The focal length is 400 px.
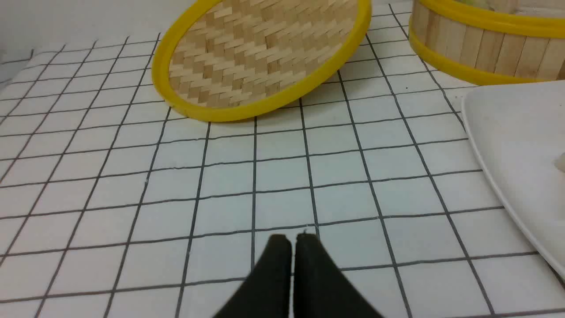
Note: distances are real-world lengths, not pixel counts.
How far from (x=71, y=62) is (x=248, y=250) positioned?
1.283 ft

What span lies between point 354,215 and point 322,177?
0.046m

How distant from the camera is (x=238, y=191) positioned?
1.059ft

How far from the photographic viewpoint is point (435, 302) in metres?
0.243

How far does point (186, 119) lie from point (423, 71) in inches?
10.00

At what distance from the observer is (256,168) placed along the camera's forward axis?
0.341m

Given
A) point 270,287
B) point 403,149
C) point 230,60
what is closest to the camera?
point 270,287

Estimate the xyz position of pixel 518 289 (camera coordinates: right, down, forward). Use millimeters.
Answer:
(144, 77, 246)

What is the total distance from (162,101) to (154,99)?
0.010 meters

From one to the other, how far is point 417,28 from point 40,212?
1.322ft

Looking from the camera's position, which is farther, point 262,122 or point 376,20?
point 376,20

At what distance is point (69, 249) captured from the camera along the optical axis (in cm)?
29.4

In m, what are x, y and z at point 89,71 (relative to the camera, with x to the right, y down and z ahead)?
(-0.240, -0.114, 0.495)

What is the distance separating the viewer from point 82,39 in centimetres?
57.3

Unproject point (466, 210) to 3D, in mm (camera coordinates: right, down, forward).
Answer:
(133, 34, 292)

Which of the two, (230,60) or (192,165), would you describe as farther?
(230,60)

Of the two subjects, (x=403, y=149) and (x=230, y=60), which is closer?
(x=403, y=149)

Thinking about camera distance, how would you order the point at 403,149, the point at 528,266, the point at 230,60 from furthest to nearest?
the point at 230,60
the point at 403,149
the point at 528,266

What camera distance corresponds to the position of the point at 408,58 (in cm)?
44.7

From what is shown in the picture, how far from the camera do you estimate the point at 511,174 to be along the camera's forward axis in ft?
1.006

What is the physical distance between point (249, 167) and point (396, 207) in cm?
12.6

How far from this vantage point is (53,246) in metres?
0.299

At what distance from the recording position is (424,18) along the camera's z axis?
16.11 inches
